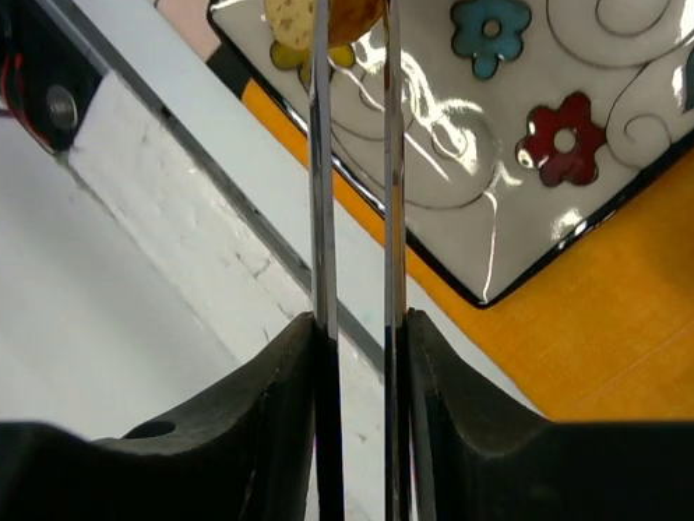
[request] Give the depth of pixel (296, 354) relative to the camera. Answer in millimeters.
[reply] 109 mm
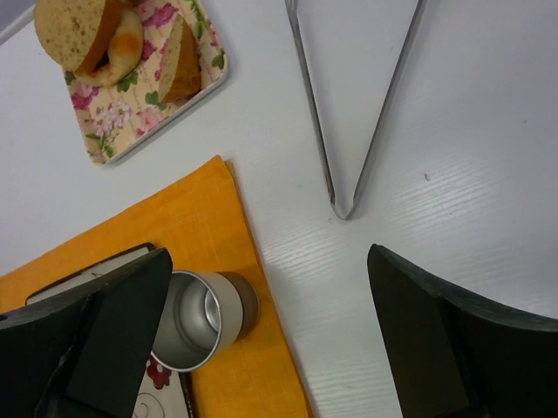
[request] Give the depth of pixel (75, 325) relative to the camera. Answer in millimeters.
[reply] 82 mm
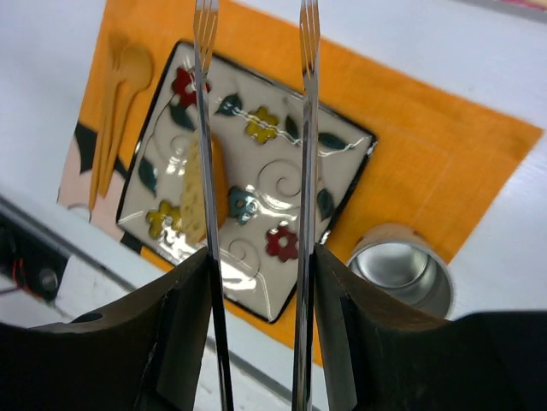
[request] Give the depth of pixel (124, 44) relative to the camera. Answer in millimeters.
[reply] 336 mm
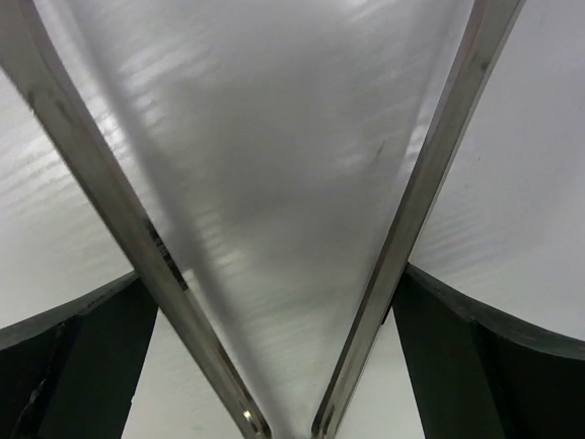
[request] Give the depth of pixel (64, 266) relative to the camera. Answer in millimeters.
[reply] 149 mm
